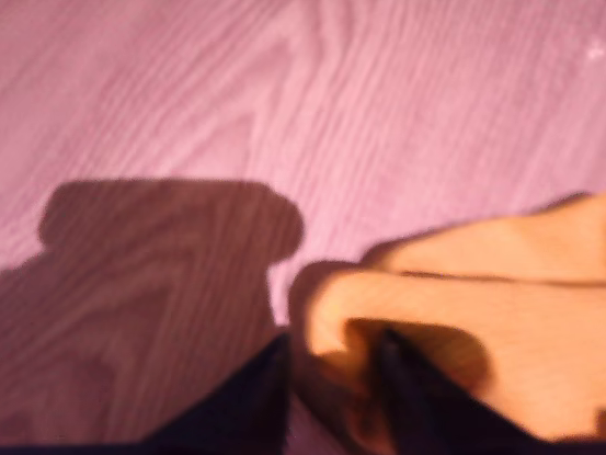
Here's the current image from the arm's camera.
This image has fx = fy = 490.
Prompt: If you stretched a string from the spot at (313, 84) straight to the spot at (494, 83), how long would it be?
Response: Best guess: 72mm.

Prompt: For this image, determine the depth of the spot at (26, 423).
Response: I'd estimate 164mm.

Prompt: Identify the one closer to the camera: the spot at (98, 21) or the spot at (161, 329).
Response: The spot at (161, 329), by the look of it.

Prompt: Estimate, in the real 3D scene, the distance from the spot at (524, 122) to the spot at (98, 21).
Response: Best guess: 174mm.

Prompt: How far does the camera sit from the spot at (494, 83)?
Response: Estimated at 198mm.

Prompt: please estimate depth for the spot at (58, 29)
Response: It's roughly 203mm from the lens.

